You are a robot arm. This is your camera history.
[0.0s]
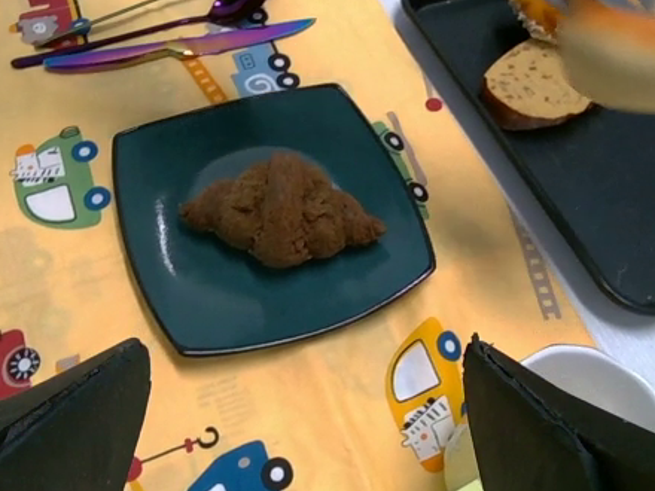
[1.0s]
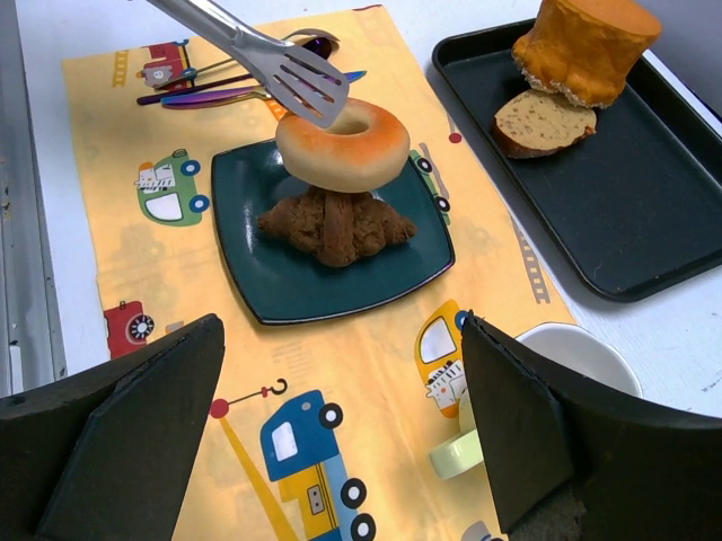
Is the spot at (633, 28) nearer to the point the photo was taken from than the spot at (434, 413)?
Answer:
No
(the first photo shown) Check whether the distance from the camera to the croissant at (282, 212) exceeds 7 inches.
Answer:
Yes
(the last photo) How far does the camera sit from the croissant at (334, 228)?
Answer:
13.3 inches
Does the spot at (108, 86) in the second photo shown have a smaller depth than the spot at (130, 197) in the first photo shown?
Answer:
No
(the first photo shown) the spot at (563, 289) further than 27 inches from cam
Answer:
No
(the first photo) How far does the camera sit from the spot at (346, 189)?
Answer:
15.6 inches
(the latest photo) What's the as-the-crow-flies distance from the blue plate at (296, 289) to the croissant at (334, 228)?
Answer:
2.2 inches
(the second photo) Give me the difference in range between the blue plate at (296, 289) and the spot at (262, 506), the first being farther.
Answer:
2.1 inches
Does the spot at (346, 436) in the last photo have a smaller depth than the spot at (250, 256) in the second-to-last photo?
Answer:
Yes
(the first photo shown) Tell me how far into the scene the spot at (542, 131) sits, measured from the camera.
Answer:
18.1 inches
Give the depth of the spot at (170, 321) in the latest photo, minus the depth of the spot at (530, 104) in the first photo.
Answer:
-3.9 inches
